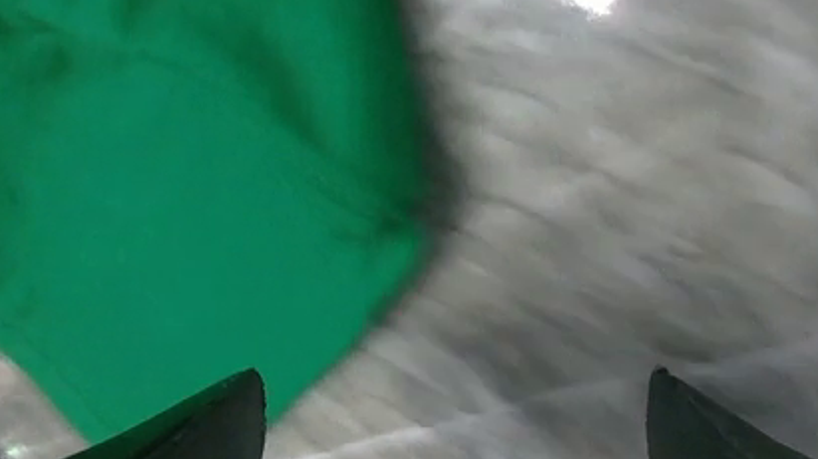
To be in line with the green cloth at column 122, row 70, the fingertips should slide 77mm to the left.
For the fingertips to be even with the green cloth, the arm must advance 71mm.
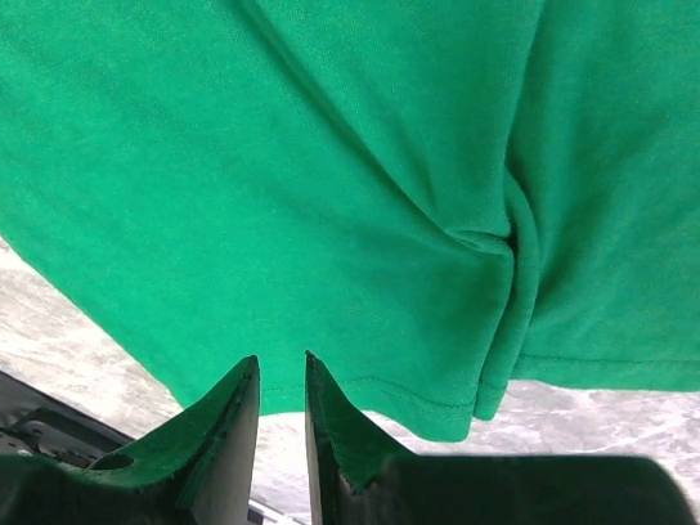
To be in line with the green cloth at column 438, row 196, the fingertips should slide 48mm to the right.
For the fingertips to be even with the green cloth, the arm must advance 44mm.
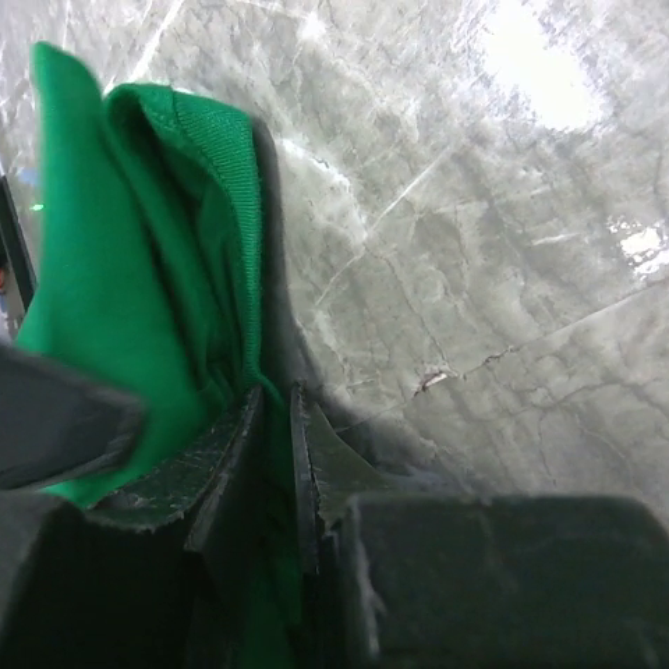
To be in line with the green cloth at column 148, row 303, the fingertips should slide 36mm to the left.
For the fingertips to be even with the green cloth, the arm must advance 21mm.
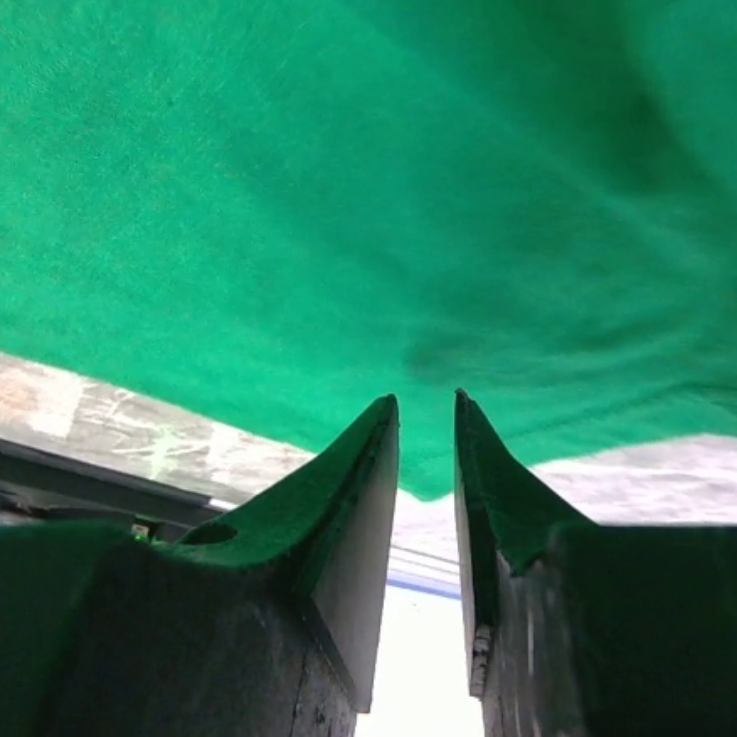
To be in line with the green cloth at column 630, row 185, the fingertips should slide 33mm to the right.
